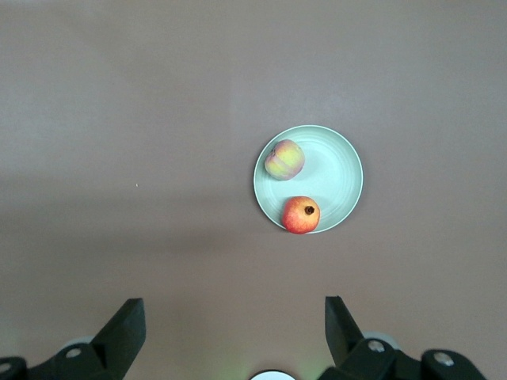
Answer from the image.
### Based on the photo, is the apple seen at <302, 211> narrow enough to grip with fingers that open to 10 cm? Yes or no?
Yes.

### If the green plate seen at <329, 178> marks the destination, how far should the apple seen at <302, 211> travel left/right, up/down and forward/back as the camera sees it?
6.7 cm to the right, then 6.6 cm up, then 5.5 cm forward.

